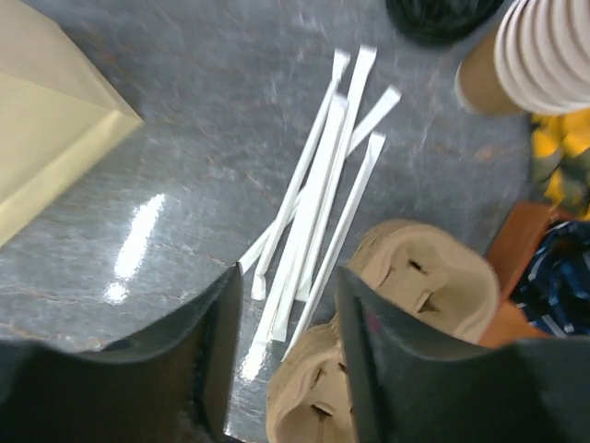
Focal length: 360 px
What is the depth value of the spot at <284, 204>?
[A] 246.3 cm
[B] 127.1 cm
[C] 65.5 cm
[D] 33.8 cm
[D]
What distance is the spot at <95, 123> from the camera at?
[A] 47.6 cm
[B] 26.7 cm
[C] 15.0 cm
[B]
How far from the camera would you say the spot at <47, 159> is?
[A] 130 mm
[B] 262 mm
[B]
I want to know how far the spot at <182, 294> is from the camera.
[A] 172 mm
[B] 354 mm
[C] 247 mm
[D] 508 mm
[B]
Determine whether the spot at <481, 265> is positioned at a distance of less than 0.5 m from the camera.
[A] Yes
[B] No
[A]
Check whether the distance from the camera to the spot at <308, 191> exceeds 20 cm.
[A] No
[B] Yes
[B]
